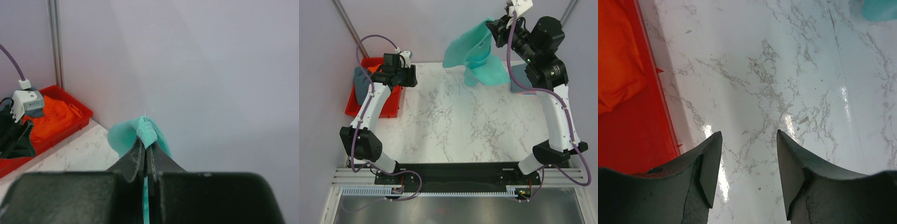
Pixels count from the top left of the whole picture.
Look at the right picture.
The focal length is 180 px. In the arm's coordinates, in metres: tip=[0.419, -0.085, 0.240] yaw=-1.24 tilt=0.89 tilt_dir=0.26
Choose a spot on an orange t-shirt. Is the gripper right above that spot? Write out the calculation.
Orange t-shirt: pixel (618, 70)
Spot straight below the gripper: (740, 122)
Offset right in the image: about -0.209 m
Offset up in the image: about 0.092 m
Image right, in the arm's axes = (cos(yaw), sin(yaw)) = (cos(-1.24), sin(-1.24)) = (0.325, -0.946)
Image up, in the arm's axes = (-sin(yaw), cos(yaw)) = (0.946, 0.325)
Move = offset right * image right + offset up * image up = -0.209 * (0.325, -0.946) + 0.092 * (0.946, 0.325) = (0.019, 0.228) m
New position = tip + move = (0.419, -0.085) + (0.019, 0.228) = (0.438, 0.143) m
Length of the move = sqrt(0.019^2 + 0.228^2) = 0.229 m
Lined up (within 0.02 m)? 0.229 >= 0.02, so no
